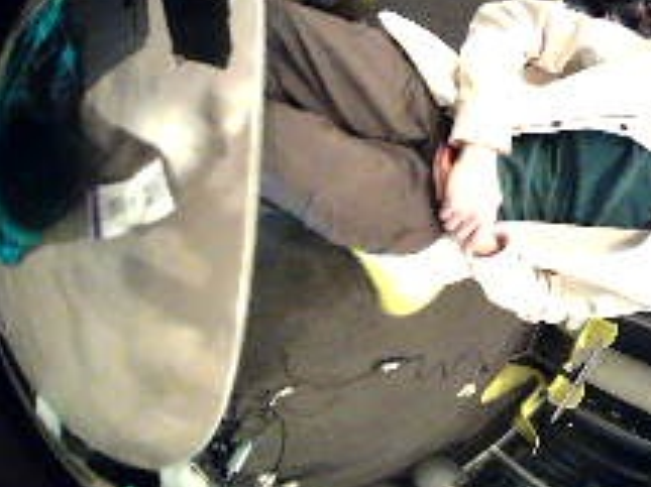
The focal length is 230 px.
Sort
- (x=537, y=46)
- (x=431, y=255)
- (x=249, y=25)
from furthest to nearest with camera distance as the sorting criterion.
(x=431, y=255)
(x=537, y=46)
(x=249, y=25)

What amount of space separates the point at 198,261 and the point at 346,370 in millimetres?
1250

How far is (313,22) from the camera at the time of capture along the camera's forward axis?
24.9 centimetres

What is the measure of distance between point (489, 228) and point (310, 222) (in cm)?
26.9

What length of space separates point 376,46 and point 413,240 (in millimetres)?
328

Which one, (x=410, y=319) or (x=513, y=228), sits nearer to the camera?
(x=513, y=228)

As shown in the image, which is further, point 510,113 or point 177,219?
point 510,113

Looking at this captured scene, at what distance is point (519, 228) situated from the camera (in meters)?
0.28

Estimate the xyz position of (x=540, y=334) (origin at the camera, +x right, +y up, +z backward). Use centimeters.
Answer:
(231.0, -118.6, -178.5)

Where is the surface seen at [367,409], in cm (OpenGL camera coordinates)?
(21.4, -110.9, -133.3)

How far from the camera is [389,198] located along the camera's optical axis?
1.030 ft

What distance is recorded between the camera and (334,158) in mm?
293

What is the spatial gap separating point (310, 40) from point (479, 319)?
176.6 centimetres

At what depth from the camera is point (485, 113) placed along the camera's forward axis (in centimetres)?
21.9

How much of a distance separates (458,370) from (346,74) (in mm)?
1965

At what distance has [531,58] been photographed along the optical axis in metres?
0.18

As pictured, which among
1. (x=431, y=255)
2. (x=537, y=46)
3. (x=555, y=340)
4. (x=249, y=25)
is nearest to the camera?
(x=249, y=25)

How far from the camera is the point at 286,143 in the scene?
0.900ft

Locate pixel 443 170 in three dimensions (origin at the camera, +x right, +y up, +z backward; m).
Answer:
(0.178, 0.109, -0.302)

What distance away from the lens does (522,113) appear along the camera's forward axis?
0.699 ft

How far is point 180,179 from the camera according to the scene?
134mm

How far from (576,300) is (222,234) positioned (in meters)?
0.52
